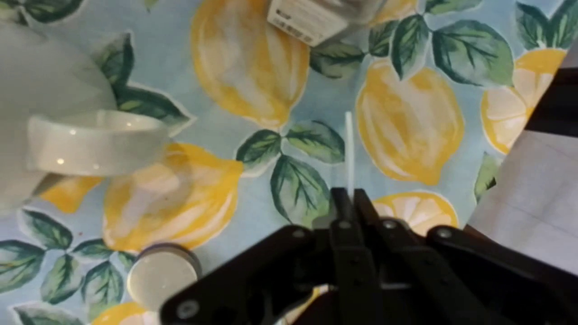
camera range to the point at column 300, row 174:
0.205m.
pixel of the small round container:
column 162, row 276
